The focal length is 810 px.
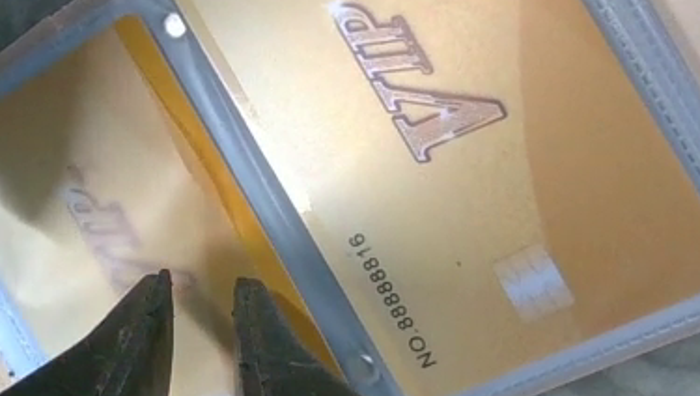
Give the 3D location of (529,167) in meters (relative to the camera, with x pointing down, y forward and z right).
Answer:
(-0.005, 0.127, 0.026)

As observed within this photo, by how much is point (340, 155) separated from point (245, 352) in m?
0.04

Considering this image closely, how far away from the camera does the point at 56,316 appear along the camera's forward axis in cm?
15.9

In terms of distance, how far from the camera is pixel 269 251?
0.479 feet

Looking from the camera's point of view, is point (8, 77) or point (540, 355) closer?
point (540, 355)

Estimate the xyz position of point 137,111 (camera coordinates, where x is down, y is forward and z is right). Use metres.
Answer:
(-0.016, 0.146, -0.039)

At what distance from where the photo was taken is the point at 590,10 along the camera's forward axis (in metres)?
0.12

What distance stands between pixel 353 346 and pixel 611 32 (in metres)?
0.07

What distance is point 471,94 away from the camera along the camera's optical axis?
127 millimetres

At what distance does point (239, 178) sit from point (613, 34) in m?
0.06

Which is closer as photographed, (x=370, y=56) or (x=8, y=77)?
(x=370, y=56)

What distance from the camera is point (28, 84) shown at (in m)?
0.15

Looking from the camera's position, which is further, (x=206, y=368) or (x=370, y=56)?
(x=206, y=368)

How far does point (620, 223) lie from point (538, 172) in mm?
14

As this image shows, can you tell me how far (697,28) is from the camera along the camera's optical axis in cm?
12.9

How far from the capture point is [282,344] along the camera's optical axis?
4.19 inches

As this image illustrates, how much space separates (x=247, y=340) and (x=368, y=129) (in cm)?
4.1

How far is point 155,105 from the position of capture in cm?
14.5

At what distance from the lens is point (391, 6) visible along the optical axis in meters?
0.13

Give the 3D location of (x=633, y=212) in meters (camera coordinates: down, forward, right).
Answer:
(0.002, 0.125, 0.040)

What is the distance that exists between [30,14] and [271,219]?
0.07 metres
